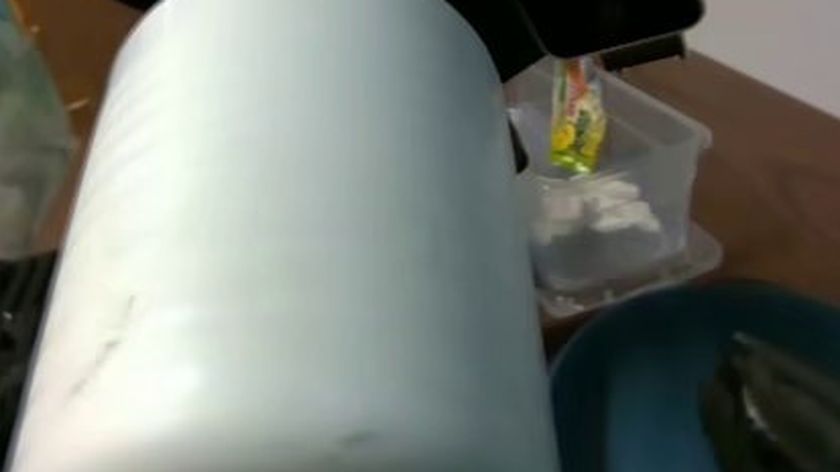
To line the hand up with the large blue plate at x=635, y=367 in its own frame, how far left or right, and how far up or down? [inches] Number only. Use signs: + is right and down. (6, 8)
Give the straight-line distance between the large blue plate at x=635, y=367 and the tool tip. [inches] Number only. 13
